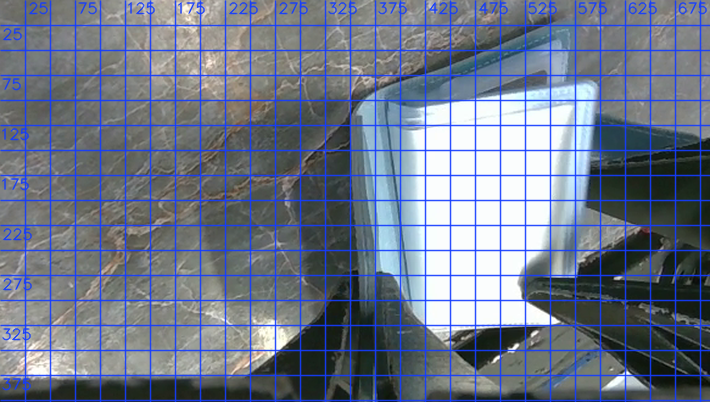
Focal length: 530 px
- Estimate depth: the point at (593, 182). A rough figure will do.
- The depth is 20 cm.
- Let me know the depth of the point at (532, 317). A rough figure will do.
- Estimated at 20 cm.
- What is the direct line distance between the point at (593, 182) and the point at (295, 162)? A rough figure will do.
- Somewhere around 12 cm.
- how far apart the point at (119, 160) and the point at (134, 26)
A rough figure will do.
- 3 cm or so.
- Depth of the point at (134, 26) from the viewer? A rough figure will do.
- Close to 12 cm.
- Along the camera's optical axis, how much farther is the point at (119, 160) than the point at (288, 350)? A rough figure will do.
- Something like 4 cm.
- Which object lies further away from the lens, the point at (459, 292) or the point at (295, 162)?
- The point at (459, 292) is further.
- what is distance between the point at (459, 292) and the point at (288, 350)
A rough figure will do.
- It's about 12 cm.
